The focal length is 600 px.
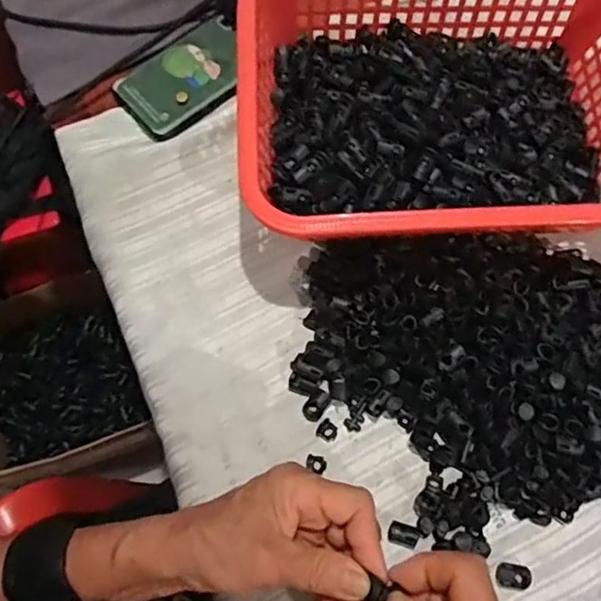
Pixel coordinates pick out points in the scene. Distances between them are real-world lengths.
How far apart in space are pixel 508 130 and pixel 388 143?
10.1 centimetres

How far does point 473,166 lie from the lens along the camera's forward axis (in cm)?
43.1

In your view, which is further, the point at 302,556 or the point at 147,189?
the point at 147,189

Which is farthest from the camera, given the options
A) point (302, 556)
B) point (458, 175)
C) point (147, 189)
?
point (147, 189)

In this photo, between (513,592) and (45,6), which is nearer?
(513,592)

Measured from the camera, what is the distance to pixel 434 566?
0.289 meters

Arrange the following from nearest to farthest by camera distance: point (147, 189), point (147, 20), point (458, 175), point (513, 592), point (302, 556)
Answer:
point (302, 556), point (513, 592), point (458, 175), point (147, 189), point (147, 20)

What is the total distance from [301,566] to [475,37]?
16.67 inches

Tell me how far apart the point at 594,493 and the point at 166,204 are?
0.372 meters

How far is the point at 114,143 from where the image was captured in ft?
1.616

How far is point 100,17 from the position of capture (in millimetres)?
534

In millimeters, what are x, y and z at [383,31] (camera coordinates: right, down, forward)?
(67, -214, 484)

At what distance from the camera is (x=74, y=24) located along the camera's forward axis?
1.743 feet

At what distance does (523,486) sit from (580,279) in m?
0.150

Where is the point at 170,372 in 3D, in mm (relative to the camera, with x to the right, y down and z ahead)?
(-94, 53, 429)

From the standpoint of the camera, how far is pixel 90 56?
527mm

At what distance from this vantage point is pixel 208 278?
1.482ft

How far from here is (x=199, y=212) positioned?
18.66 inches

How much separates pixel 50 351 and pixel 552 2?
0.733 meters

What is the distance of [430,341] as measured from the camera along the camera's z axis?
408 millimetres

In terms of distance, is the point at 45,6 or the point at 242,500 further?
the point at 45,6

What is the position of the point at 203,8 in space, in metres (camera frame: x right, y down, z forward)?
(-0.084, -0.252, 0.530)

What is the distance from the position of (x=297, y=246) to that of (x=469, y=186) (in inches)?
5.26
